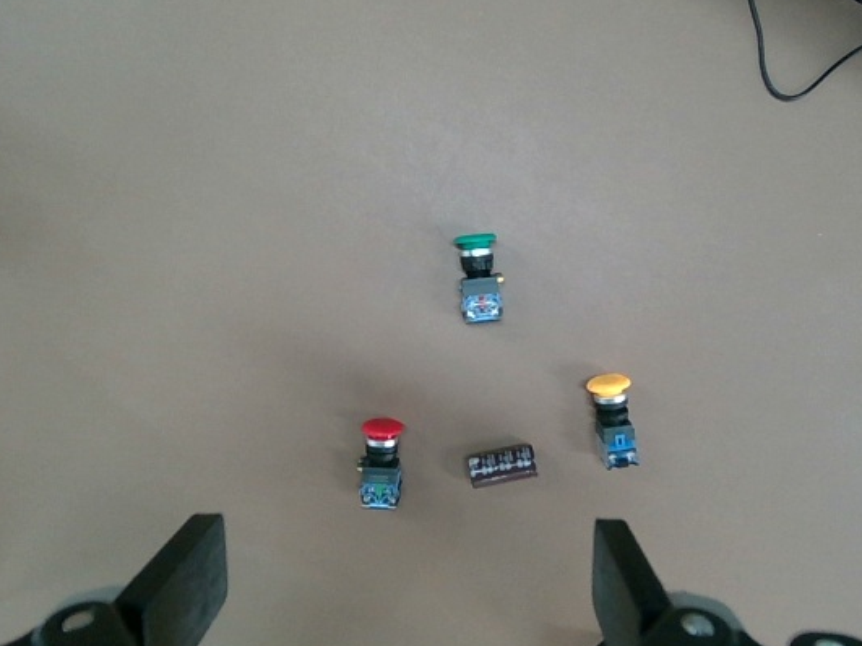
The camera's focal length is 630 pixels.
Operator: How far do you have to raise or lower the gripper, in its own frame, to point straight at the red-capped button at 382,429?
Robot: The gripper should go 9.7 cm down.
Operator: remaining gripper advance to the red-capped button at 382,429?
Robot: Looks like 39.2 cm.
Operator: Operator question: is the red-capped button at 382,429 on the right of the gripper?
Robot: no
